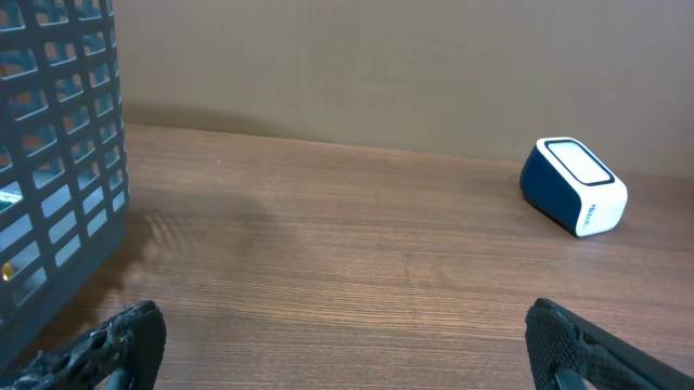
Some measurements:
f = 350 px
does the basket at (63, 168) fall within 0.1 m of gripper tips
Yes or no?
no
